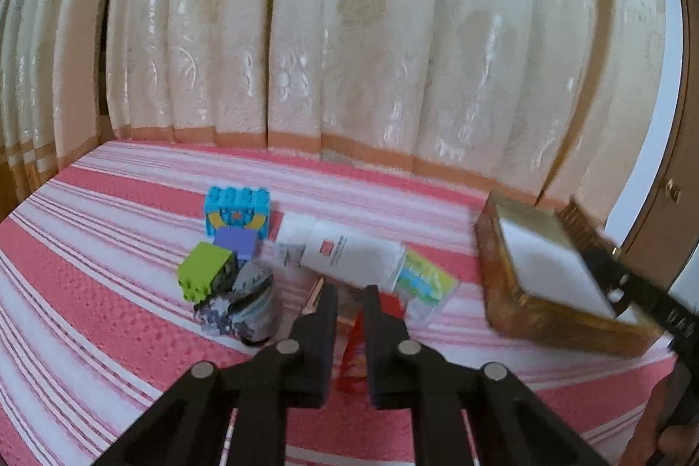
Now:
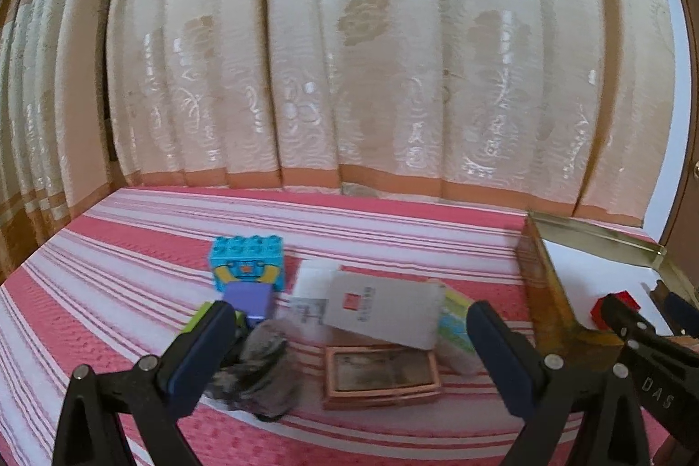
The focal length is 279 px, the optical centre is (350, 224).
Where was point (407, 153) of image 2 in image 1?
[385, 130]
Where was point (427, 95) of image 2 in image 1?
[410, 80]
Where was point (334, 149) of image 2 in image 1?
[319, 119]
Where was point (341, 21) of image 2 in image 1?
[342, 3]
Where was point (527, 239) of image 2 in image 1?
[486, 217]
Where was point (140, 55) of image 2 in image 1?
[144, 14]
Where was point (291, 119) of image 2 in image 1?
[282, 88]
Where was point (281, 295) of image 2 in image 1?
[264, 242]
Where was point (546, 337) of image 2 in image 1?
[493, 299]
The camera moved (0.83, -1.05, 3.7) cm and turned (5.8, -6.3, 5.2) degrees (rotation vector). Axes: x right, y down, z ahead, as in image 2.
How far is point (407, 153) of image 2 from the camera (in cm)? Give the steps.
Match in image 1: (385, 130)
Lens distortion: small
Without the rotation = (385, 130) rotated by (-5.8, 6.3, -5.2) degrees = (408, 155)
Disparity in y = 155 - 153 = 2 px, too small to triangulate
Depth by eye: about 38.0 cm
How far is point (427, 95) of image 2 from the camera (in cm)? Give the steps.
Match in image 1: (410, 80)
Lens distortion: too large to triangulate
Depth by eye: about 32.8 cm
